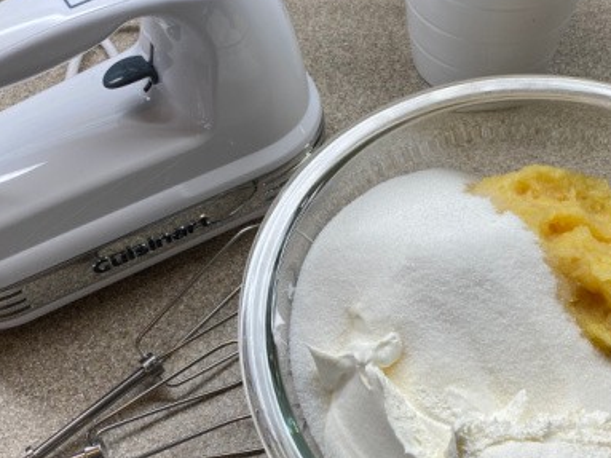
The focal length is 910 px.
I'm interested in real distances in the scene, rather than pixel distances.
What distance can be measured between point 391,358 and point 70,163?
0.25 m

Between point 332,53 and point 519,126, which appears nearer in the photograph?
point 519,126

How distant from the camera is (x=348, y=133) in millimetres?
561

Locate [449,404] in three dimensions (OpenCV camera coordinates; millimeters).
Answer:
(76, 93, 481)

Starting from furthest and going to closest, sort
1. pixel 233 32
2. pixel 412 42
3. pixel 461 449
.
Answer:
1. pixel 412 42
2. pixel 233 32
3. pixel 461 449

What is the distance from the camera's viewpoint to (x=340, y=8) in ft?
2.61

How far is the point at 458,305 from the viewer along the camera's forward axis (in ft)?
1.65

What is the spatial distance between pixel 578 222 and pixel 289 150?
21cm

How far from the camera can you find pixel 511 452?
429mm

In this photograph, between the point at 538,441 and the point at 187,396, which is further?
the point at 187,396

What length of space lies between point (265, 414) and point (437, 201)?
17 cm

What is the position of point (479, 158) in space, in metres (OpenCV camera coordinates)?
(0.12, -0.05, 0.61)

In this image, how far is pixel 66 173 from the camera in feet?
1.95

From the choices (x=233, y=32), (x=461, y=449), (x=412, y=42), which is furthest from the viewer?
(x=412, y=42)

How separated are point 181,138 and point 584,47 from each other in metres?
0.36

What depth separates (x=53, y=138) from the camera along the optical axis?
2.02 ft

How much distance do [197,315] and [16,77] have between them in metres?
0.19

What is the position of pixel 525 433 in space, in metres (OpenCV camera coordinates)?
(0.11, 0.10, 0.44)

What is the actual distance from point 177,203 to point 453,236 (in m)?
0.19

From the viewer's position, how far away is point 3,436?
574 mm

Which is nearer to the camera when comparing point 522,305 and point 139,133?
point 522,305

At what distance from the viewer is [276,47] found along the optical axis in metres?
0.59

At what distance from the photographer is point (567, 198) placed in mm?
544
